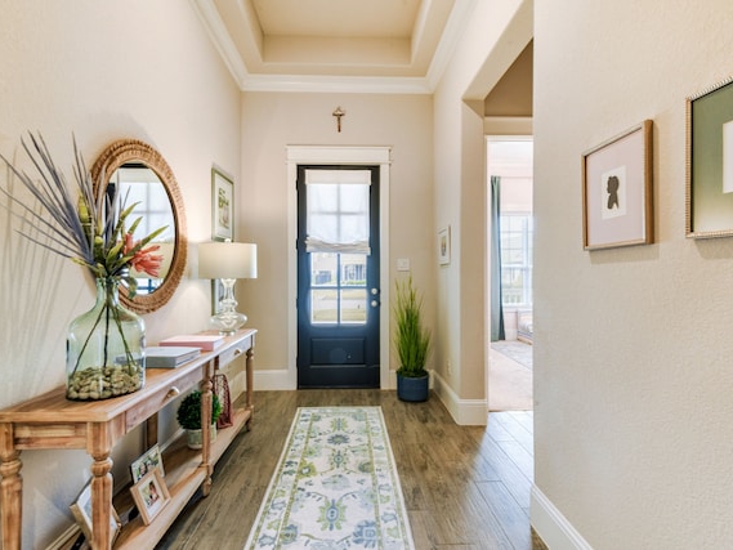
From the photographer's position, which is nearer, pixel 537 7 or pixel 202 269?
pixel 537 7

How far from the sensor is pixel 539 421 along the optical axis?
1.71 m

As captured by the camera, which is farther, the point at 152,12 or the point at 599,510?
the point at 152,12

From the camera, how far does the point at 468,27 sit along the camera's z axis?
2678 mm

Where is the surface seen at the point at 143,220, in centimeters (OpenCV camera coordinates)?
(-119, -29, 202)

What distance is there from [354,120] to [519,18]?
2.05 meters

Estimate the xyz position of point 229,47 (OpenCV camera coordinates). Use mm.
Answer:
(-1134, -1892, 3133)

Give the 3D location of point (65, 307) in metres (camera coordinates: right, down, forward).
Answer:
(-1.15, 0.12, 1.44)

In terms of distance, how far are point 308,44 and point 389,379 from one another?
130 inches

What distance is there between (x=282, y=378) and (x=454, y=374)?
1.69 meters

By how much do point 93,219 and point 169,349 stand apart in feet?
2.42

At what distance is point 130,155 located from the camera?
181 cm

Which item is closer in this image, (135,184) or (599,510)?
(599,510)

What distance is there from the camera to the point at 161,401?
152cm

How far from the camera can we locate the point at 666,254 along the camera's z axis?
1.03 m

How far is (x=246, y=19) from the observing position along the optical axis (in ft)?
9.49

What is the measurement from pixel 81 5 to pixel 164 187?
0.88 m

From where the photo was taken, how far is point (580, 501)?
1.40 metres

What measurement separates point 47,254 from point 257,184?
8.28 ft

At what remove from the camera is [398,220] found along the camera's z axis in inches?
150

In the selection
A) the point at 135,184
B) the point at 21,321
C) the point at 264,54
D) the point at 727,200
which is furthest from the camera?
the point at 264,54

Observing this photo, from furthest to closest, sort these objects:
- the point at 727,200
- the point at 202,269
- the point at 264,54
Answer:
the point at 264,54 → the point at 202,269 → the point at 727,200

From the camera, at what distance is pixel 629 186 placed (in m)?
1.16
